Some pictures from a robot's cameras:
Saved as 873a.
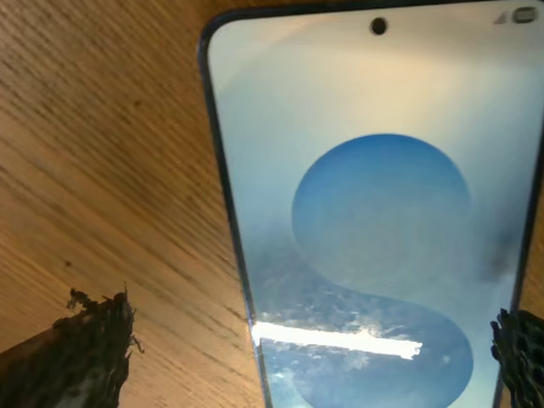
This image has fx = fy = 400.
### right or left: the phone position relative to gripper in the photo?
Right

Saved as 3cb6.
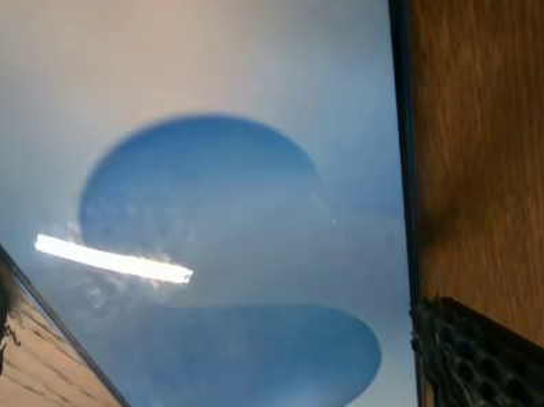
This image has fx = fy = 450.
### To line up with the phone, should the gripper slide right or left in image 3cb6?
Left

